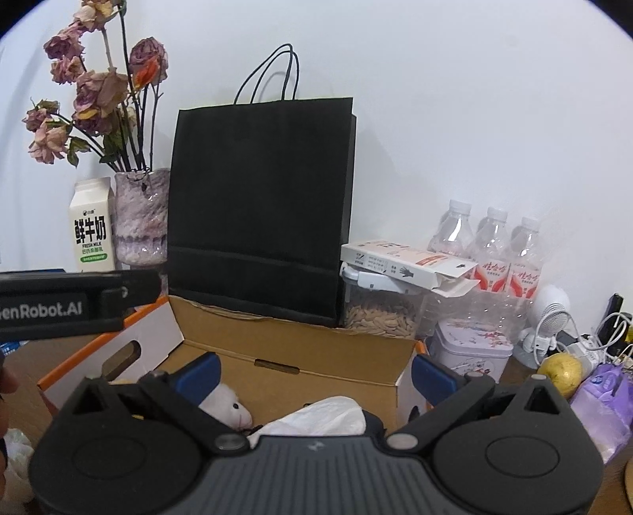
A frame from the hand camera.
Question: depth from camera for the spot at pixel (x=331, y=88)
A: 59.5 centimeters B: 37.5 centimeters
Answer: B

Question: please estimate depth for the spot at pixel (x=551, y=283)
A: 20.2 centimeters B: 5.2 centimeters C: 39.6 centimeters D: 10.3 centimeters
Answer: C

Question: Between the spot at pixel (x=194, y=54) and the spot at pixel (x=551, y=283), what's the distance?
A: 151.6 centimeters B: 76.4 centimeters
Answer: B

